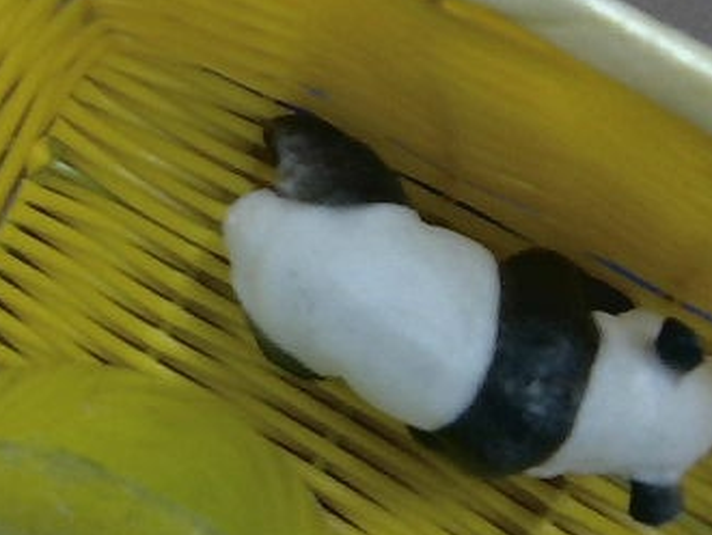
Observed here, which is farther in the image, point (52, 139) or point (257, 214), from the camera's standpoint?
point (52, 139)

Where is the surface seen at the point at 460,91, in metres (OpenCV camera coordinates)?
(0.015, -0.026, 0.148)

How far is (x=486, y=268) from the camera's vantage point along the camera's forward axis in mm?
160

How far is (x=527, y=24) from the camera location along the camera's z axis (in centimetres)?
12.3

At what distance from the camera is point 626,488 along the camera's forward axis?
195mm

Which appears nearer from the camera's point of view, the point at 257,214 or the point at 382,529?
the point at 257,214

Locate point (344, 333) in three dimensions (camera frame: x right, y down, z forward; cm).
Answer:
(-0.2, 1.0, 15.0)

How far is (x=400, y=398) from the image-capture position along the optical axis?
0.155 meters

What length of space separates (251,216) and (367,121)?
0.033 m

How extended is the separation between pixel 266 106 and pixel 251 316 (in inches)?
1.83

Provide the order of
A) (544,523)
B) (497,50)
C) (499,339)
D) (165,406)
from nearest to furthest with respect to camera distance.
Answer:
(497,50)
(499,339)
(165,406)
(544,523)

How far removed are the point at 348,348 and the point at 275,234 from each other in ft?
0.068

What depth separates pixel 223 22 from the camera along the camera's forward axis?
16.6cm

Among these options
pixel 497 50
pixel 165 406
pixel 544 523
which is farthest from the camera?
pixel 544 523

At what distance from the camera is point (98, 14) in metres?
0.183

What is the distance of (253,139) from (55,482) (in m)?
0.078

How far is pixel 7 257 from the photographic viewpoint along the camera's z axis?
7.58 inches

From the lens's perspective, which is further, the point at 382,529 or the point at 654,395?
the point at 382,529

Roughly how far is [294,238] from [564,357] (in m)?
0.044

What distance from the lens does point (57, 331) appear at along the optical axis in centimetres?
19.4

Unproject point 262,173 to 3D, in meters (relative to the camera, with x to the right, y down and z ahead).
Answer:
(-0.018, -0.018, 0.190)

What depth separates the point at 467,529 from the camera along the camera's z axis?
0.198 metres

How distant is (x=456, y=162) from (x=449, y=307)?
3.4cm
